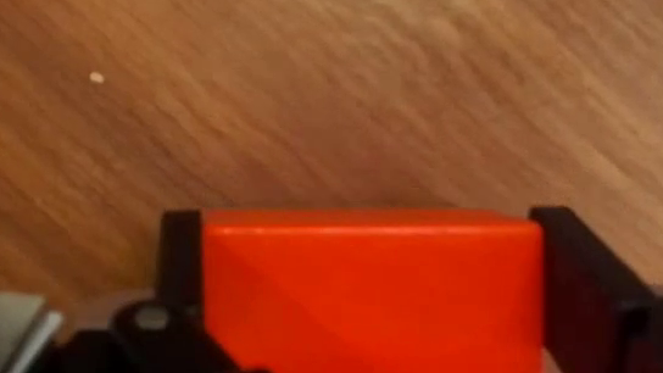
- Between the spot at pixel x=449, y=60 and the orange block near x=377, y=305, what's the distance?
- Looks like 6.2 cm.
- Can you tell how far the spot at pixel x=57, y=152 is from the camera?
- That's 18.7 cm.
